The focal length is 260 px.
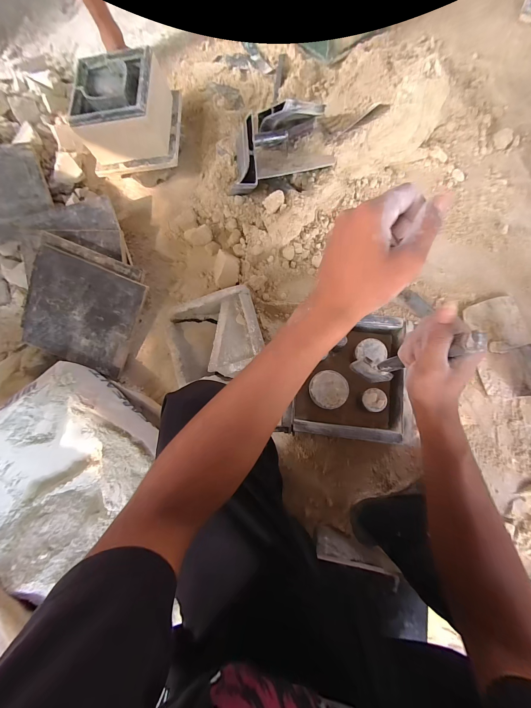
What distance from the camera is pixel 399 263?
200mm

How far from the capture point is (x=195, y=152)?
30.41 inches

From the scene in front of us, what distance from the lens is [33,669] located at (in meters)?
0.13

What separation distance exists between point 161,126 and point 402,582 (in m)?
1.13

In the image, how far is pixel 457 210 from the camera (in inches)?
26.58

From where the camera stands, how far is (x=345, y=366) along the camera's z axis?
0.57 metres

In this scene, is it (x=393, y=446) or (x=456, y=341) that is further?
(x=393, y=446)

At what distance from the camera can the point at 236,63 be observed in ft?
2.58

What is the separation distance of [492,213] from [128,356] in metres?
1.00

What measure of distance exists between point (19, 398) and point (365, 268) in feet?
2.40

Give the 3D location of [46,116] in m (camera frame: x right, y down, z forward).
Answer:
(-0.660, -0.716, 0.783)

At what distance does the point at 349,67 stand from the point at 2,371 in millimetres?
1281

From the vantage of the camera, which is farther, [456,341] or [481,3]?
[481,3]

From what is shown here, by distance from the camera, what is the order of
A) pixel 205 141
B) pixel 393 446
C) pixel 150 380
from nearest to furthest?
1. pixel 393 446
2. pixel 150 380
3. pixel 205 141

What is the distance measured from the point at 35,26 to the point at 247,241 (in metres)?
1.22

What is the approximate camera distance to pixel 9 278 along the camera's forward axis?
0.72 metres

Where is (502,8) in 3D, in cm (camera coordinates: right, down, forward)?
(66.9, -97.4, 73.4)

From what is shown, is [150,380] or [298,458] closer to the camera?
[298,458]

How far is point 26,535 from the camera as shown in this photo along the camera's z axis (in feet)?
1.88

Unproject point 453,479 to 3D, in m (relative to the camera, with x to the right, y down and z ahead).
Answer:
(0.196, 0.131, 0.271)

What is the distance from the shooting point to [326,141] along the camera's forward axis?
2.144ft

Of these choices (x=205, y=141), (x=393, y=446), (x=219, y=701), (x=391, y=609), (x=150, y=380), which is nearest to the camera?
(x=219, y=701)

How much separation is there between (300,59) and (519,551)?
1.34 m
